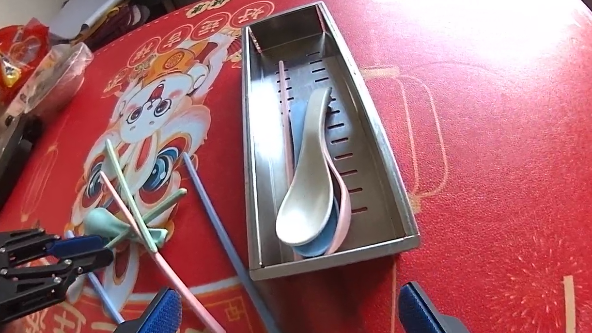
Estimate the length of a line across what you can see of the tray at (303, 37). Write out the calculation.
Physical size: about 9.4 cm
Edge pixels: (244, 151), (380, 122)
Apparent size = sqrt((380 - 244)^2 + (151 - 122)^2) = 139 px
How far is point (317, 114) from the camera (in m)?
0.21
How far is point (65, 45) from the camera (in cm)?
62.4
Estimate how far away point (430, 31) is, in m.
0.26
